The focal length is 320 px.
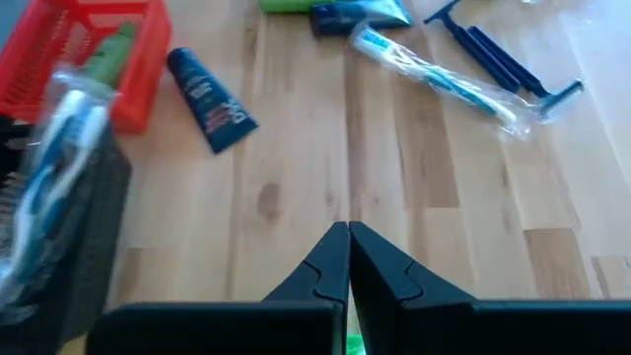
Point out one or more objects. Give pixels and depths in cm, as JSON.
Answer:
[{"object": "wrapped toothbrush", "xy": [434, 73], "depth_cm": 29.0}]

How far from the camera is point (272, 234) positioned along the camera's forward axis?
249 millimetres

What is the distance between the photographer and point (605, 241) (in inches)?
9.23

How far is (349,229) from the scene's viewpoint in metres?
0.096

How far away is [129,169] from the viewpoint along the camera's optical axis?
0.884 feet

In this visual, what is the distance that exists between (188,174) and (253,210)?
0.068 metres

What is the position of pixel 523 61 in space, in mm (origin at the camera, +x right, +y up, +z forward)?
(193, 111, 303)

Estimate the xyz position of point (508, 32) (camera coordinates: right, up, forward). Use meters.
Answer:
(0.188, 0.146, 0.318)

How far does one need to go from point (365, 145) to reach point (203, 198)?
0.470ft

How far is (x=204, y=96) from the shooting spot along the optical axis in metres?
0.283

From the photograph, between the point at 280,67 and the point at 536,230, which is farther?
the point at 280,67

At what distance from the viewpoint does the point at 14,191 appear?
0.208 metres

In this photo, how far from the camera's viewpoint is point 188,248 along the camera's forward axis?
247 mm

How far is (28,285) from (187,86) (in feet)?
0.627

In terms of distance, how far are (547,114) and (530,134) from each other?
25mm

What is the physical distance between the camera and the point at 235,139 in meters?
0.281

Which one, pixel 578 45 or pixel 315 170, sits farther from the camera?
pixel 578 45

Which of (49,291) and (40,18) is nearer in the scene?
(49,291)
